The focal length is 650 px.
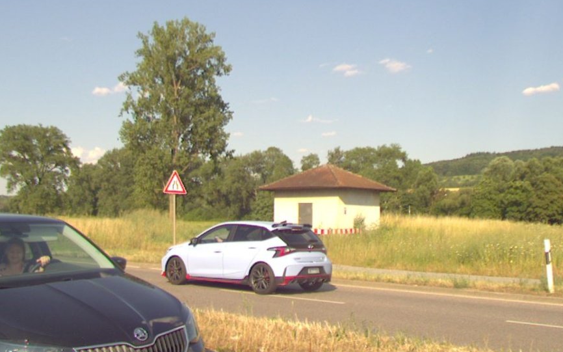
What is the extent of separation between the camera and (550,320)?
1003cm

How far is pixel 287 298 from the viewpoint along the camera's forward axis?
1243 centimetres

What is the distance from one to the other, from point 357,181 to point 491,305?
2873 centimetres

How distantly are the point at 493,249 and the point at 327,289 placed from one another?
13225mm

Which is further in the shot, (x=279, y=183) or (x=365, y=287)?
(x=279, y=183)

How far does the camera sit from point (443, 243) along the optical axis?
2941cm

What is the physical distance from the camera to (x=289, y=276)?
12.2 m

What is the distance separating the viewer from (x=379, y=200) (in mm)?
41655

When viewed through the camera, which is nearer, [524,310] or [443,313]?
[443,313]

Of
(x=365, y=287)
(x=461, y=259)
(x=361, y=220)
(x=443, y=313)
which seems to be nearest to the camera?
(x=443, y=313)

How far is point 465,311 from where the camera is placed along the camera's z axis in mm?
11068

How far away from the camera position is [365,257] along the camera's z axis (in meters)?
12.5

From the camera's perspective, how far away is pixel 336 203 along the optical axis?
3801 centimetres

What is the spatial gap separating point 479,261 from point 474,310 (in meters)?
12.7

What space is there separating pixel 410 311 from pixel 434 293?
3.44 metres

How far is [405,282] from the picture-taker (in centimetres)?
1510

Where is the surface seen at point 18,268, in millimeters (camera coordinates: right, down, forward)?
(-2482, 849, 5993)

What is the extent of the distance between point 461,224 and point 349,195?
857 cm

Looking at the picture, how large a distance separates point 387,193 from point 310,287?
29853mm

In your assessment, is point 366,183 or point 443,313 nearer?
point 443,313

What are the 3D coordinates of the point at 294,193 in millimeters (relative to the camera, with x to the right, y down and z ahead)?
(788, 1082, 40021)

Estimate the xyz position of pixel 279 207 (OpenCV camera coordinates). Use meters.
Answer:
(-0.16, 1.95, 40.66)

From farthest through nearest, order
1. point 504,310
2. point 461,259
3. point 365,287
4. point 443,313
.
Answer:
point 461,259
point 365,287
point 504,310
point 443,313
